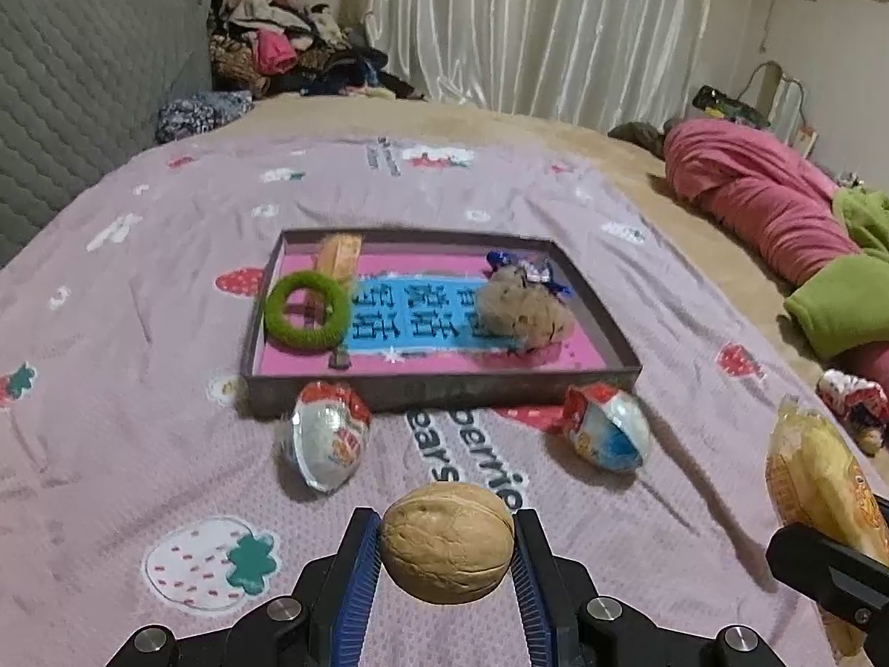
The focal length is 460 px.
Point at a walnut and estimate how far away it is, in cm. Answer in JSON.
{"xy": [447, 544], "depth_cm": 10.1}
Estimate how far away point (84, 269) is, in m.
0.38
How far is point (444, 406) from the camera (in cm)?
33.2
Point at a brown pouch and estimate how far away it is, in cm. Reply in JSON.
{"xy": [527, 318], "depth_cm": 35.1}
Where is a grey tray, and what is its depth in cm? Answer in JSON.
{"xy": [442, 392], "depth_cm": 32.3}
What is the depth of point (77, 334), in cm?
31.3
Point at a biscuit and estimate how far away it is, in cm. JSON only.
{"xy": [338, 255], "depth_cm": 41.0}
